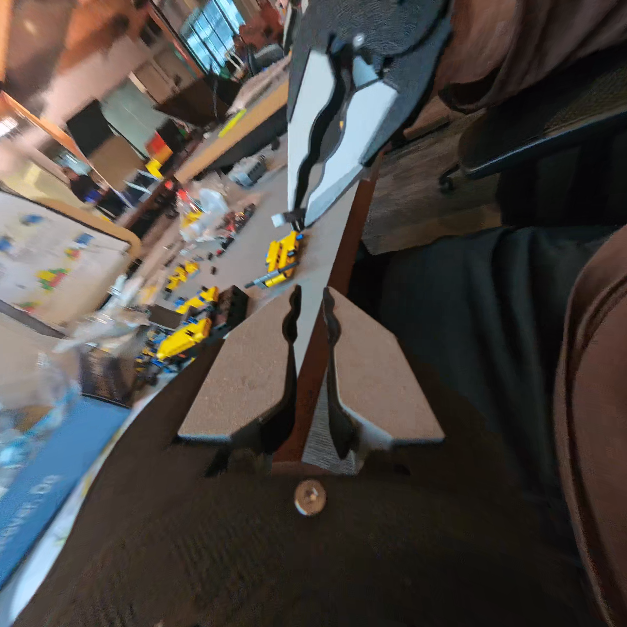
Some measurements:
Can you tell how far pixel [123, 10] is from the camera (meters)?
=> 4.72 m
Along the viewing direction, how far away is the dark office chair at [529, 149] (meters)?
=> 0.21 m
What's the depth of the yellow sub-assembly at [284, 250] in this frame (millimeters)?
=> 298 mm
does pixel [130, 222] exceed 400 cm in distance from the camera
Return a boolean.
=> false
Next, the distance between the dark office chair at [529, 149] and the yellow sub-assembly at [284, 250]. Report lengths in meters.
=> 0.23 m
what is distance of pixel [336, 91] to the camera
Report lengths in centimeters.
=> 17 cm
